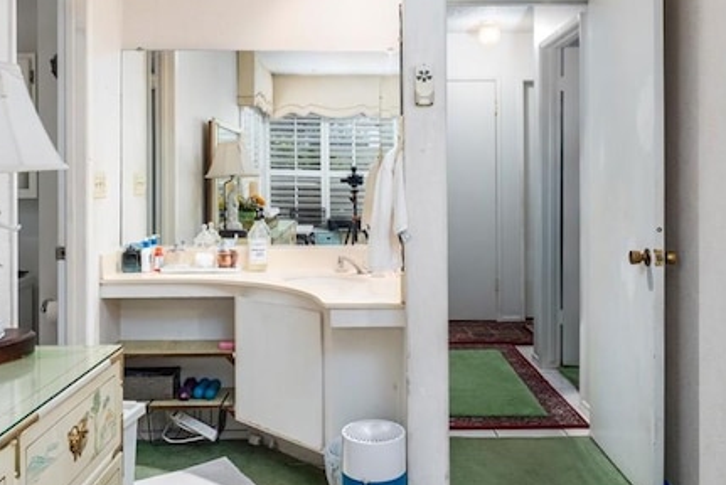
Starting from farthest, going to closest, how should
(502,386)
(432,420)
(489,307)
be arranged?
(489,307) → (502,386) → (432,420)

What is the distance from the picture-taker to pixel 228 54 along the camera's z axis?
289cm

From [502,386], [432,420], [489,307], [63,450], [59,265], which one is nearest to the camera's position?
[63,450]

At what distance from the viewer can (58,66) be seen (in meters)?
2.47

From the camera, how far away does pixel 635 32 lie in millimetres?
2291

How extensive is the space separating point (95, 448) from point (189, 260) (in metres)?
1.64

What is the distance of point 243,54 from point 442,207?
4.92 feet

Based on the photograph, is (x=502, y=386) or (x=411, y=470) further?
(x=502, y=386)

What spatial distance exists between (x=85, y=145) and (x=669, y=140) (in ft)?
7.76

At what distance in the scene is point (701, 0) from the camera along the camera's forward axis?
2080mm

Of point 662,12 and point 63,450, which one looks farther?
point 662,12

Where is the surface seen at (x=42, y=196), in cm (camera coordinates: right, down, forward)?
(-144, -21, 266)

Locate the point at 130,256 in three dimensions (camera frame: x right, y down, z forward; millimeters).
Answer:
(-1080, 63, 2773)

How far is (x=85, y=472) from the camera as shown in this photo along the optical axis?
4.42ft

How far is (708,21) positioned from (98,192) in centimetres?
249

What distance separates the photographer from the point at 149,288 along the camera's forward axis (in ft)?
8.78

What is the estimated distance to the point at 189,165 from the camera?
9.69ft

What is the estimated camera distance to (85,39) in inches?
96.8

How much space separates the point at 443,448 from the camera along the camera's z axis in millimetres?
2025

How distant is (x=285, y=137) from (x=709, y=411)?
2.15 meters

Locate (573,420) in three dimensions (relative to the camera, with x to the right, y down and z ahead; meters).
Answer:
(1.10, 0.93, 3.23)

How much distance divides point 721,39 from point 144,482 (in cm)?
273
